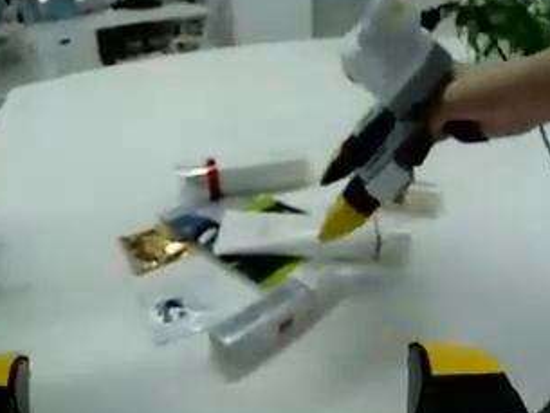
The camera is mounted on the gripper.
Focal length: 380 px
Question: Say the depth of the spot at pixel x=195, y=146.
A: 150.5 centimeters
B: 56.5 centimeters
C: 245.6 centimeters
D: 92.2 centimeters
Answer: B: 56.5 centimeters

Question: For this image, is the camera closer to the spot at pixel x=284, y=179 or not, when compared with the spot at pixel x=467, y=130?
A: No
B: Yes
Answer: A: No

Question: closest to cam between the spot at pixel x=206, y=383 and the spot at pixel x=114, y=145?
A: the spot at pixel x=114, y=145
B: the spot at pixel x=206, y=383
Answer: B: the spot at pixel x=206, y=383

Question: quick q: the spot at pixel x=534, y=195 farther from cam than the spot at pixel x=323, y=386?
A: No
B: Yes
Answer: B: Yes

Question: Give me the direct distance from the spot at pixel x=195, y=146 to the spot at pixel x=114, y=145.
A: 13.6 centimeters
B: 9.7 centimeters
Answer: A: 13.6 centimeters

